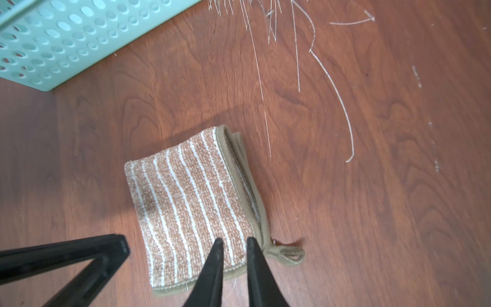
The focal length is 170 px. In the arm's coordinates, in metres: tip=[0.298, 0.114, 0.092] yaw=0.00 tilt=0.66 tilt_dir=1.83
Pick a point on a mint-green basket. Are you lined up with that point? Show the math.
Mint-green basket: pixel (57, 35)
Spot straight below the gripper: (254, 221)
Offset right in the image ≈ -0.205 m
Offset up in the image ≈ 0.177 m
Image right, in the arm's axes = (cos(yaw), sin(yaw)) = (cos(0.00), sin(0.00)) = (1.000, 0.000)
Image up, in the arm's axes = (-sin(yaw), cos(yaw)) = (0.000, 1.000)
Move = offset right · image right + offset up · image up = -0.205 · (1.000, 0.000) + 0.177 · (0.000, 1.000) = (-0.205, 0.177) m
New position = tip + move = (0.298, 0.114) + (-0.205, 0.177) = (0.093, 0.291) m
Distance to move = √((-0.205)² + 0.177²) = 0.271 m
Lined up (within 0.02 m)? 0.271 ≥ 0.02, so no
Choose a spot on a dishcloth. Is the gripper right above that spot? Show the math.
Dishcloth: pixel (195, 194)
Spot straight below the gripper: (254, 221)
Offset right in the image ≈ -0.062 m
Offset up in the image ≈ 0.023 m
Image right, in the arm's axes = (cos(yaw), sin(yaw)) = (cos(0.00), sin(0.00)) = (1.000, 0.000)
Image up, in the arm's axes = (-sin(yaw), cos(yaw)) = (0.000, 1.000)
Move = offset right · image right + offset up · image up = -0.062 · (1.000, 0.000) + 0.023 · (0.000, 1.000) = (-0.062, 0.023) m
New position = tip + move = (0.298, 0.114) + (-0.062, 0.023) = (0.236, 0.137) m
Distance to move = √((-0.062)² + 0.023²) = 0.066 m
Lined up (within 0.02 m)? 0.066 ≥ 0.02, so no
